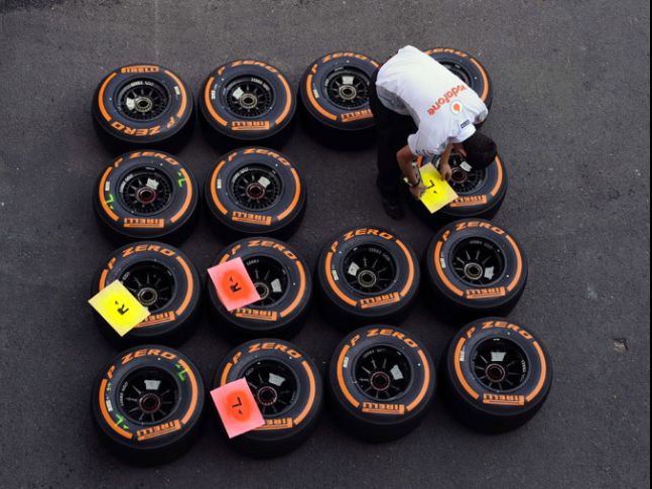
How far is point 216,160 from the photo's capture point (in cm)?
740

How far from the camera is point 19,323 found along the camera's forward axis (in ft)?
22.2

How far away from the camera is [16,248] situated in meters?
7.05

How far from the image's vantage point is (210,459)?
6.28m

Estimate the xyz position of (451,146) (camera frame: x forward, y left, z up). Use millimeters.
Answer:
(6432, -1052, 817)

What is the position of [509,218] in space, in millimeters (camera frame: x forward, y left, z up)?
(7476, -1781, 254)

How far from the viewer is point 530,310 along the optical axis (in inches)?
279

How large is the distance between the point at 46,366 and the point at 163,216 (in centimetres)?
163

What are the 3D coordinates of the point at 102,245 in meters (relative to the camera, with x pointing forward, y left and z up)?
(7.07, 2.06, -0.01)

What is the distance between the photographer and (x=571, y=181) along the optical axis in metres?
7.68

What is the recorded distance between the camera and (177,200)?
680cm

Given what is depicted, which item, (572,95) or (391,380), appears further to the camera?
(572,95)

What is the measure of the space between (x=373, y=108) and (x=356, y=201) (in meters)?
1.11

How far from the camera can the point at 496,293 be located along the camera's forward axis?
21.6 feet

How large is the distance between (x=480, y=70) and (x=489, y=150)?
169 centimetres

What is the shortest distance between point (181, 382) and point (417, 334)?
2.13m

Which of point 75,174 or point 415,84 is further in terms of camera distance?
point 75,174

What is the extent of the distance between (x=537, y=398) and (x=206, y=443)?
2.72 meters

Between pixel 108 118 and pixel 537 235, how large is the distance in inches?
165

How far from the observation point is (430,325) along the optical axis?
22.7 feet

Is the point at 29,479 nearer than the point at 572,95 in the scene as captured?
Yes
